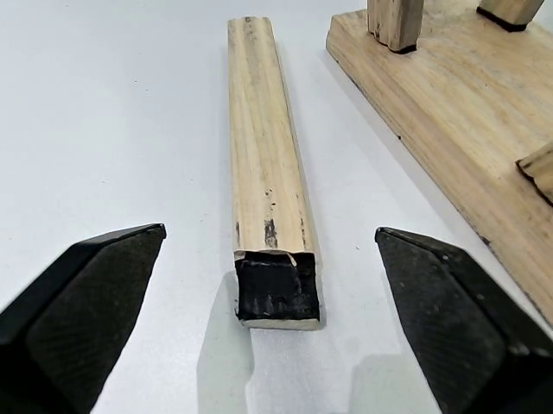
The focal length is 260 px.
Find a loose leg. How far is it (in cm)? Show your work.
Position in the image: (263, 163)
Edge pixels: (232, 175), (302, 172)
Span in the image = sqrt((302 - 232)^2 + (175 - 172)^2) = 70 px
Actual span ≈ 3.5 cm
Distance from the camera = focal length * actual span / span in the image = 260 * 3.5 / 70 = 13.0 cm
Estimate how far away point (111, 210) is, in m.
0.156
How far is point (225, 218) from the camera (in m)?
0.150
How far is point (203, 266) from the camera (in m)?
0.135
